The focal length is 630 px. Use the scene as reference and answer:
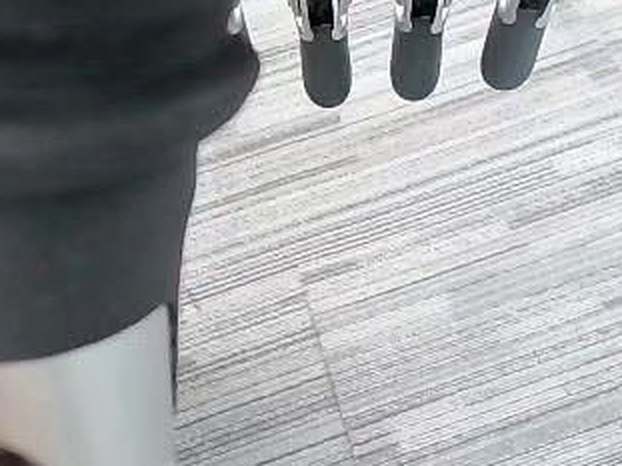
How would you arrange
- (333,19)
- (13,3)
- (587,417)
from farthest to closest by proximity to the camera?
1. (587,417)
2. (333,19)
3. (13,3)

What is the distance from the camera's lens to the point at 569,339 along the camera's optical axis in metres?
0.562

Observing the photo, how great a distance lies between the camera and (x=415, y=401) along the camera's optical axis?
1.816 ft

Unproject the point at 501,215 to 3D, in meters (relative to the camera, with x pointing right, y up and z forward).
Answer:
(0.188, 0.017, 0.631)

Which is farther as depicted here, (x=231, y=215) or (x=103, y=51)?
(x=231, y=215)

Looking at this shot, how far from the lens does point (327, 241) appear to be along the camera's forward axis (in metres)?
0.641

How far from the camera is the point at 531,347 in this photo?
1.848 ft

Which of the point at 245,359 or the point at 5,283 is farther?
the point at 245,359

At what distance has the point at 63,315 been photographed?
0.060 metres

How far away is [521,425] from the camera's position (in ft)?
1.747

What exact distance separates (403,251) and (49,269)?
579 millimetres

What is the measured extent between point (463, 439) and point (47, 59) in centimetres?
53.9

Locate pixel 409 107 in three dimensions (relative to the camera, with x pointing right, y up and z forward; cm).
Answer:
(10.8, 13.8, 70.9)

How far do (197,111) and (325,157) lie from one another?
634 millimetres

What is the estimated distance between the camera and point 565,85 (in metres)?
0.696

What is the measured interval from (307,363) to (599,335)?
0.261 m

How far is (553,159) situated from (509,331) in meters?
0.194

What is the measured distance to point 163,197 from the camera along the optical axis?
62mm

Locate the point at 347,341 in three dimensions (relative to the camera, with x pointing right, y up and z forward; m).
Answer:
(0.034, -0.102, 0.587)

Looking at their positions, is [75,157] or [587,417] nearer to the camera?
[75,157]

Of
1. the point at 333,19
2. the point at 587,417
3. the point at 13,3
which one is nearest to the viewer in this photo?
the point at 13,3

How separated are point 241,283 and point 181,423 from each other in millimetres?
147

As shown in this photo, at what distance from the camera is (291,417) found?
56.1 cm
